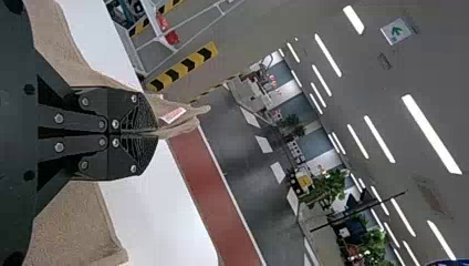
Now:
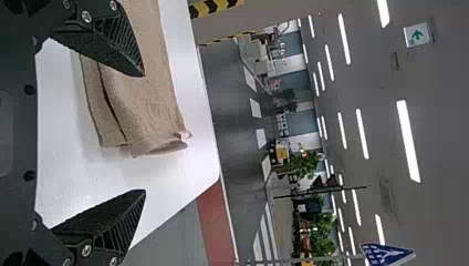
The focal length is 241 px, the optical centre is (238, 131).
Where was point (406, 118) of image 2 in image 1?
[418, 111]
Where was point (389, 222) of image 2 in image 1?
[445, 224]
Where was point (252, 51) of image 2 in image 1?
[245, 91]
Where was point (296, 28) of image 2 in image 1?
[280, 58]
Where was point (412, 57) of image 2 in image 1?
[399, 52]
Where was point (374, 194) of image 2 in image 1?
[416, 198]
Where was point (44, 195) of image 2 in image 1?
out of view
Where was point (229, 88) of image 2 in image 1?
[231, 132]
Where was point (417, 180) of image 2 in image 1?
[457, 171]
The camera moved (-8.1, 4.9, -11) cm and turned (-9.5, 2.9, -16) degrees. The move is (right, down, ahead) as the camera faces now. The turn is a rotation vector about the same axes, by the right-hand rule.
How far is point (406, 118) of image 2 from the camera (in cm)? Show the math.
Match in image 1: (418, 111)
Lens distortion: small
Corrected for the turn = (418, 111) rotated by (9.5, -2.9, 16) degrees = (406, 120)
Parallax in y = 120 − 118 = 2 px, too small to triangulate
Depth ≈ 359.5 cm
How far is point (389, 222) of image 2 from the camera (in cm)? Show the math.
Match in image 1: (445, 224)
Lens distortion: small
Corrected for the turn = (445, 224) rotated by (9.5, -2.9, 16) degrees = (388, 224)
Parallax in y = 224 − 222 = 2 px, too small to triangulate
Depth ≈ 524.6 cm
